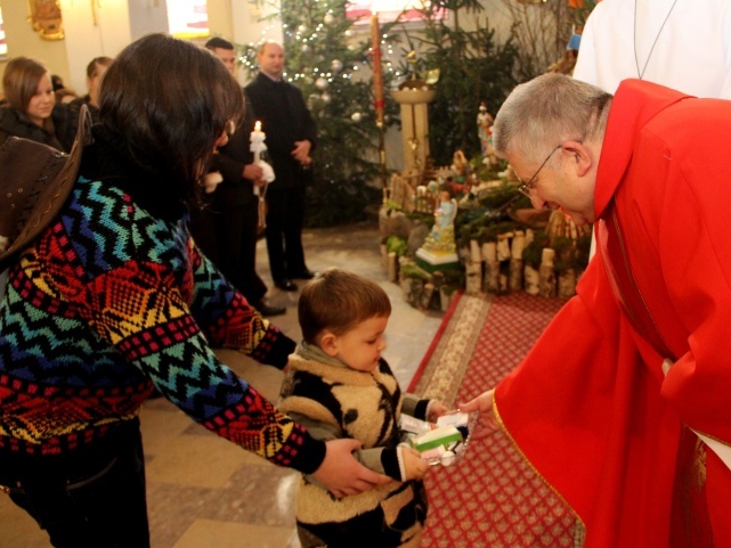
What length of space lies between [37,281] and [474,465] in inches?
89.6

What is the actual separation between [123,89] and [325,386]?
84cm

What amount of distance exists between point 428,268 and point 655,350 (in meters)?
3.91

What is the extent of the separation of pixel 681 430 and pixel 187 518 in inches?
77.3

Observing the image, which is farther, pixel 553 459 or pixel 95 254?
pixel 553 459

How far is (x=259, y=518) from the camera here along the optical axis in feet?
9.83

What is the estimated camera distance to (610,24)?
2.96 meters

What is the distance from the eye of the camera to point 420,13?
8523mm

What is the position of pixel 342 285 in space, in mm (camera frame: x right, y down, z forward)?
(-56, 28, 1884)

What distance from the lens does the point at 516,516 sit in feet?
9.38

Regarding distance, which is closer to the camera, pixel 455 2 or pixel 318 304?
pixel 318 304

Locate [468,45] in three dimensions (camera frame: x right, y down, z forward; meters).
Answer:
(1.21, -2.69, 8.92)

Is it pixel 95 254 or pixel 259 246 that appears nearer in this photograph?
pixel 95 254

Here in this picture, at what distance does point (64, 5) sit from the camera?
6.45 meters

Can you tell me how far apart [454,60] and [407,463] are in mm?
7195

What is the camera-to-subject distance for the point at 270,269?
625cm

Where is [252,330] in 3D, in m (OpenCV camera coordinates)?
(-0.29, 0.15, 1.97)

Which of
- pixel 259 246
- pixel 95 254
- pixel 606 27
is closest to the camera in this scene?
pixel 95 254

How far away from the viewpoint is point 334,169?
866 cm

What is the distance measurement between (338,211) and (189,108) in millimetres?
7407

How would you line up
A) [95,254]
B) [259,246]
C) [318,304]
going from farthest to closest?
[259,246] > [318,304] > [95,254]

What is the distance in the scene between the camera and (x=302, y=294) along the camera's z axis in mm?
1935

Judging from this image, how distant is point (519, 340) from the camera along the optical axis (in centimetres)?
463
